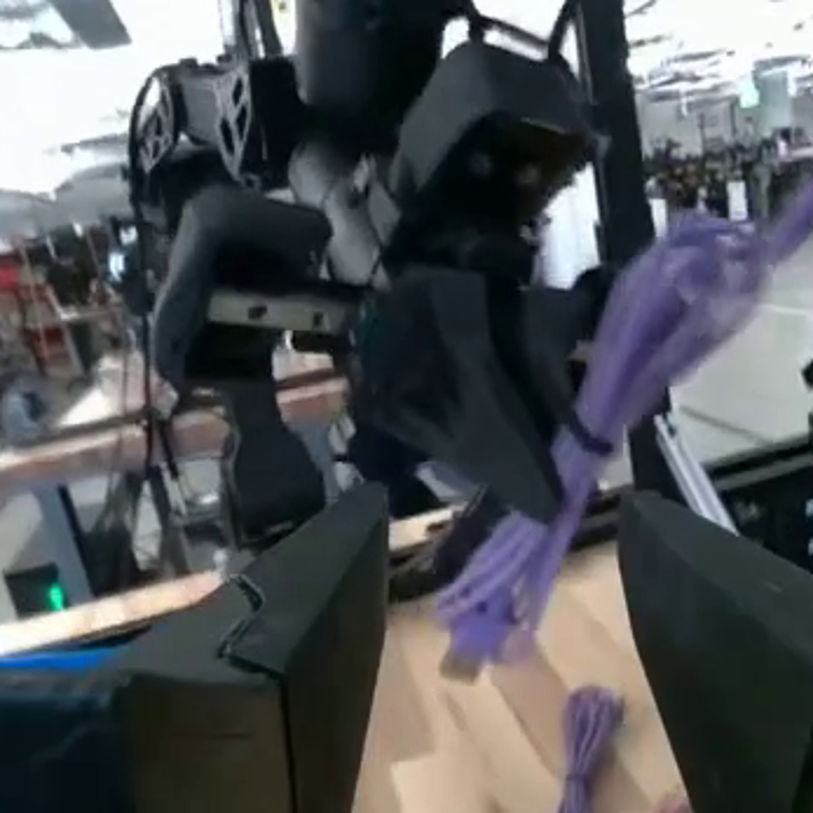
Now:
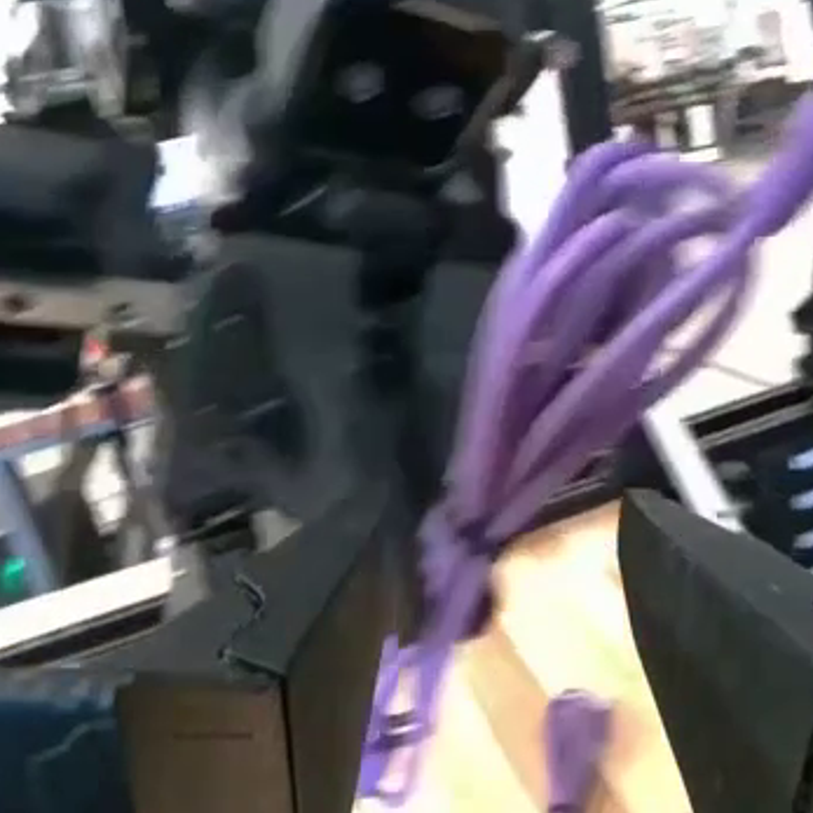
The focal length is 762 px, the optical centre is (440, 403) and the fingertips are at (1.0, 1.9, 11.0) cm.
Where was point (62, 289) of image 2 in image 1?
[284, 302]
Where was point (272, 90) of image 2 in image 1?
[422, 167]
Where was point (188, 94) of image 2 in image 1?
[299, 161]
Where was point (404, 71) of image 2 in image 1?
[504, 158]
